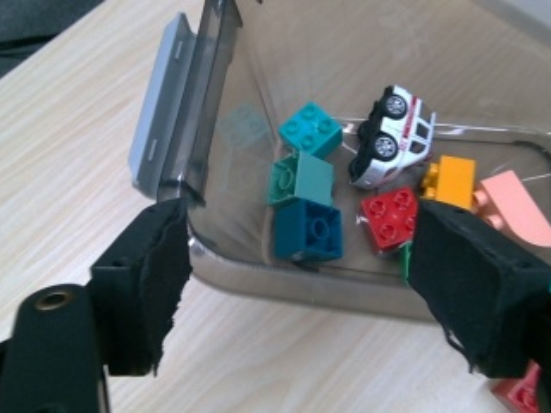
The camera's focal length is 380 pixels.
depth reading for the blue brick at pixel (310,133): 25.2 cm.
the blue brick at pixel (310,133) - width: 3.4 cm.
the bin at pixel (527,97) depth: 26.5 cm.
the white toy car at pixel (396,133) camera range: 21.9 cm.
